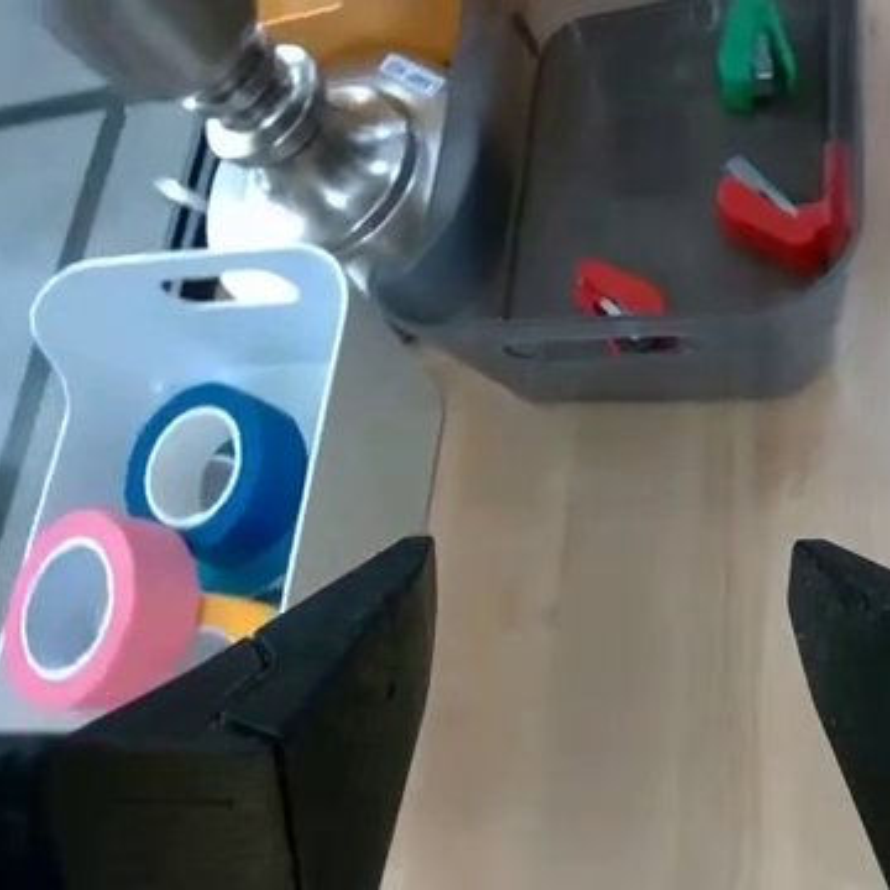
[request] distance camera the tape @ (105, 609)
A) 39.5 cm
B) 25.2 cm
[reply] B
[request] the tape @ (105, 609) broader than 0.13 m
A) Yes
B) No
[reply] B
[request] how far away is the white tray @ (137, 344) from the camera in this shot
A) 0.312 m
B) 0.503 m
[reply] A
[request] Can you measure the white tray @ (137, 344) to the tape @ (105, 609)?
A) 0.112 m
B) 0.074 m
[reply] A
